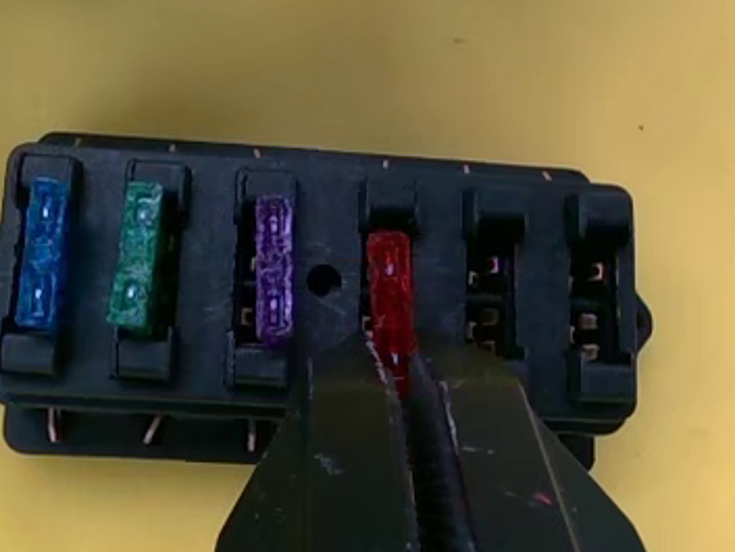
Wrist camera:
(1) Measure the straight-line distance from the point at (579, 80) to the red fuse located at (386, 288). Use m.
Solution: 0.07 m
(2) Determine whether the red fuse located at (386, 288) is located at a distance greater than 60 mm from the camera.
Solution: Yes
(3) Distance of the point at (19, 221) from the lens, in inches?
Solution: 4 in
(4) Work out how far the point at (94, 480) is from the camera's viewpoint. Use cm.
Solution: 12 cm
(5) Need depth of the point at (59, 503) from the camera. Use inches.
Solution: 5 in
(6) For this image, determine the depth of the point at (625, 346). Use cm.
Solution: 12 cm
